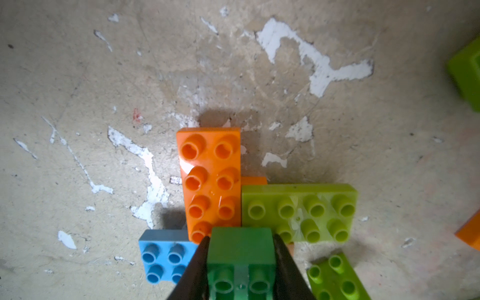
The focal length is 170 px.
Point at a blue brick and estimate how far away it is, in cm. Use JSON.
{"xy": [164, 257], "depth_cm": 10.6}
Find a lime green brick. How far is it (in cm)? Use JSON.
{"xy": [299, 210], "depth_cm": 9.3}
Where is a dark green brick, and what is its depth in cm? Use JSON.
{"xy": [241, 259], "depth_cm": 7.8}
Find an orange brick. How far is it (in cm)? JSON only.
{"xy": [211, 182], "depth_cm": 8.9}
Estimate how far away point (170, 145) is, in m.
0.106
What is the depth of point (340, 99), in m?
0.094
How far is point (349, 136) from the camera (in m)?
0.099
